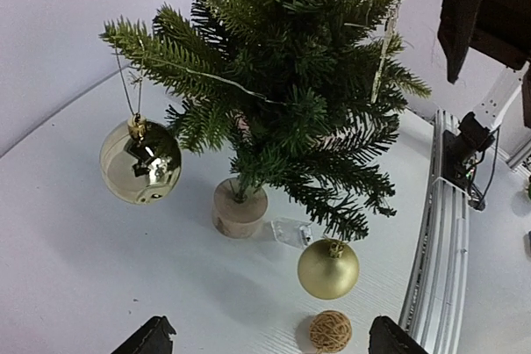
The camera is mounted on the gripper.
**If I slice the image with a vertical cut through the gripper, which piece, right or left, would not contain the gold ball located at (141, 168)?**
Right

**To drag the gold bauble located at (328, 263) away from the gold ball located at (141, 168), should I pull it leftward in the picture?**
No

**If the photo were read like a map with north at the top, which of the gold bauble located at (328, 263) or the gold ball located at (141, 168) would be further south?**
The gold bauble

